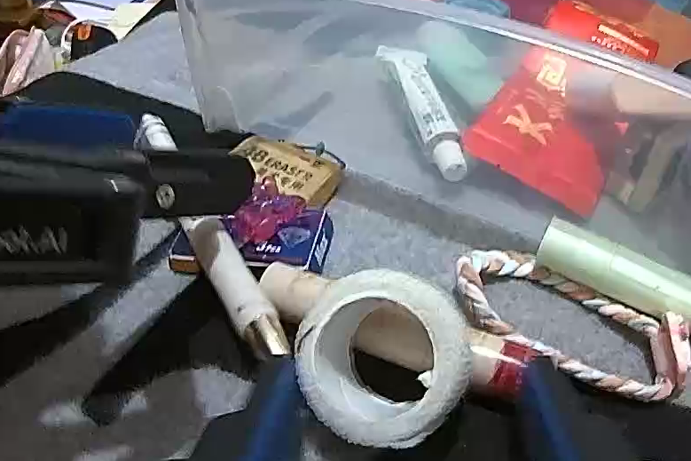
Query: Which is nearer to us in this shot, the white tape roll or the light green tube?
Result: the white tape roll
Query: what's the real distance the white tape roll @ column 364, row 417 to the light green tube @ column 576, row 252
Result: about 8.1 cm
Query: To pick up the white tape roll, how wide is it across?
Result: about 3.6 cm
